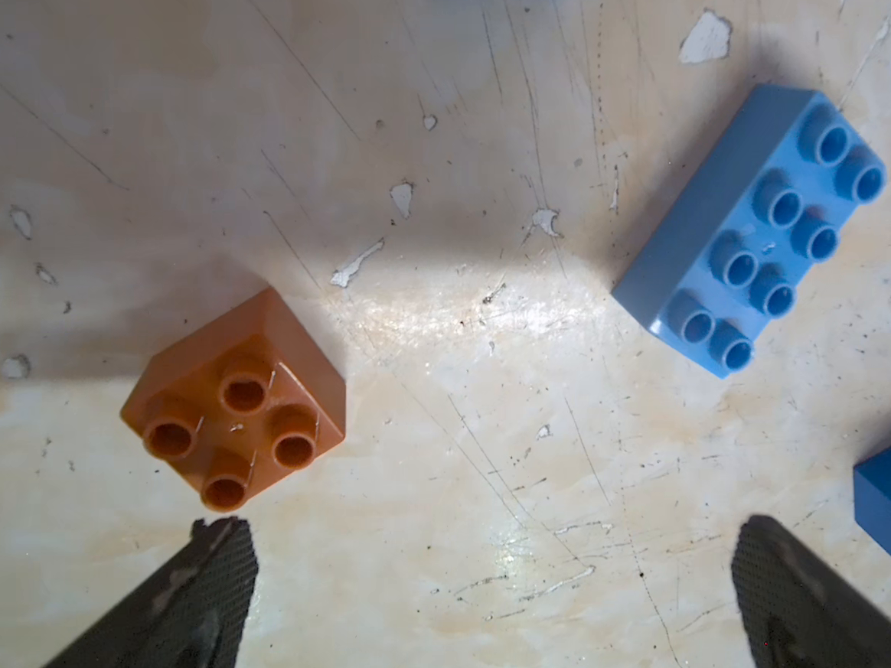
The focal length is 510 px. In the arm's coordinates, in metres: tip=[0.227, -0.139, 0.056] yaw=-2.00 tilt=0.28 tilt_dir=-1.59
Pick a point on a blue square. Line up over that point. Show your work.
Blue square: pixel (790, 171)
Spot straight below the gripper: (443, 396)
Offset right in the picture ~ 0.079 m
Offset up in the picture ~ 0.057 m
Picture right, in the arm's axes = (cos(yaw), sin(yaw)) = (cos(-2.00), sin(-2.00)) = (-0.416, -0.909)
Picture up, in the arm's axes = (-sin(yaw), cos(yaw)) = (0.909, -0.416)
Move = offset right * picture right + offset up * picture up = 0.079 * (-0.416, -0.909) + 0.057 * (0.909, -0.416) = (0.019, -0.096) m
Goal = tip + move = (0.227, -0.139) + (0.019, -0.096) = (0.246, -0.235) m
Length of the move = sqrt(0.019**2 + (-0.096)**2) = 0.098 m
Already lined up (within 0.02 m)? 0.098 >= 0.02, so no
